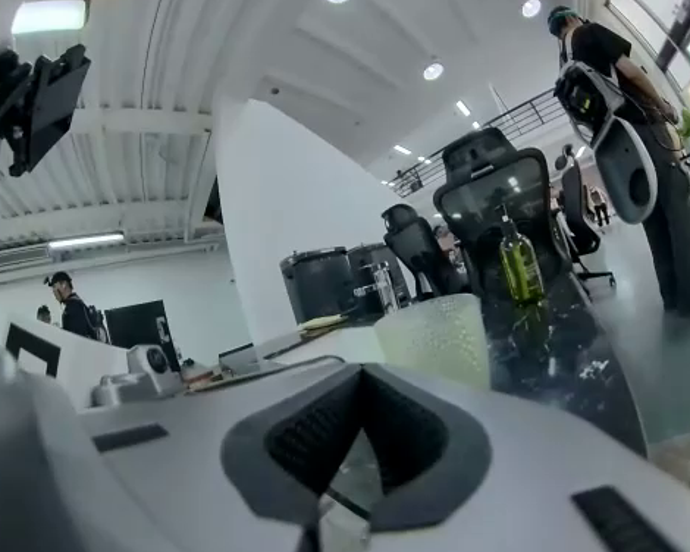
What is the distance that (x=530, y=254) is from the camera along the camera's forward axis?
1.047ft

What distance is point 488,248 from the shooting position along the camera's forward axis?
933 millimetres

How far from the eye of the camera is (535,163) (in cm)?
63.4

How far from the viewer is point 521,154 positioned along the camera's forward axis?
2.125ft

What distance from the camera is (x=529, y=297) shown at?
32.7 cm

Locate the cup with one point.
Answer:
(438, 322)

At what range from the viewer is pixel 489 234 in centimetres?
89.4

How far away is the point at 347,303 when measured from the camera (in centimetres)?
177.9
